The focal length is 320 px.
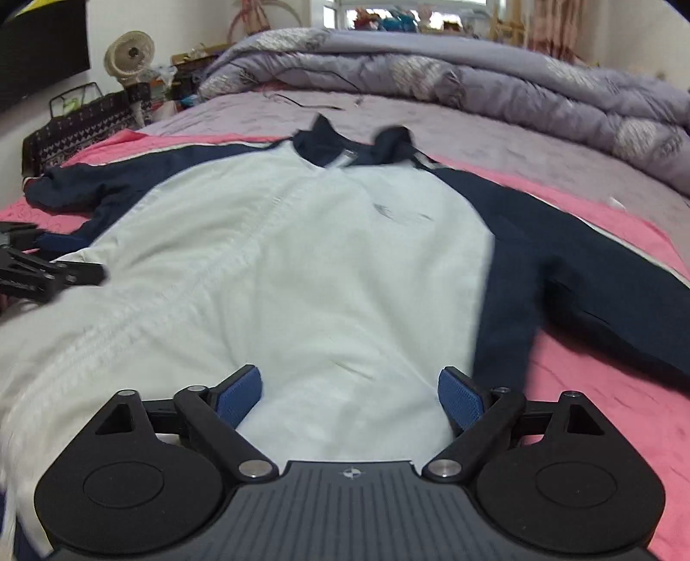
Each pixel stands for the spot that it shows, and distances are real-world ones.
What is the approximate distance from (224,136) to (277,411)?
0.56 m

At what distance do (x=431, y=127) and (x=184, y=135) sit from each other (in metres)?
0.52

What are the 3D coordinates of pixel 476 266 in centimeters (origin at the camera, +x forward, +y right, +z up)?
(20.0, 8.2, 2.0)

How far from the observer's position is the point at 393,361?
0.15 metres

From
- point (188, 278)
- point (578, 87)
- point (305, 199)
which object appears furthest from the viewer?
point (578, 87)

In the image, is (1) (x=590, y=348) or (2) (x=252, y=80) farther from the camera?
(2) (x=252, y=80)

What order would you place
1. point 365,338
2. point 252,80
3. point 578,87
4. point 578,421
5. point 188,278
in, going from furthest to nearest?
1. point 252,80
2. point 578,87
3. point 188,278
4. point 365,338
5. point 578,421

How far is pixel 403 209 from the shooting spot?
0.26 metres

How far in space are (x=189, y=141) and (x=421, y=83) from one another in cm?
61.7

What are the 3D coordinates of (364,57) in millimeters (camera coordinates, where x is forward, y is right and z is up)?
(761, 36, 709)

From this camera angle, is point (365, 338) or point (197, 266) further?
point (197, 266)

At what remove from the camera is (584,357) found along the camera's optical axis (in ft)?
0.54

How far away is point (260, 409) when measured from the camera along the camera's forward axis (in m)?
0.12

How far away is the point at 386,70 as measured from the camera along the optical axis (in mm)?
748

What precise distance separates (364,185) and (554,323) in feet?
0.68

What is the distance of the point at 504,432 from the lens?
69mm

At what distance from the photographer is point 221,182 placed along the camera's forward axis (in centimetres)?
30.6

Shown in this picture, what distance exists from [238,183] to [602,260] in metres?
0.35

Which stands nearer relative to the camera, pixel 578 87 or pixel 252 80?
pixel 578 87

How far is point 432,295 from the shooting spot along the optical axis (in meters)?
0.19

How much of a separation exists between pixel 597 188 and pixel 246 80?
1114mm

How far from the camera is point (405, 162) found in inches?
14.23

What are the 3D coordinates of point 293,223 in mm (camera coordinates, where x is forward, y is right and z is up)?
(241, -45, 57)
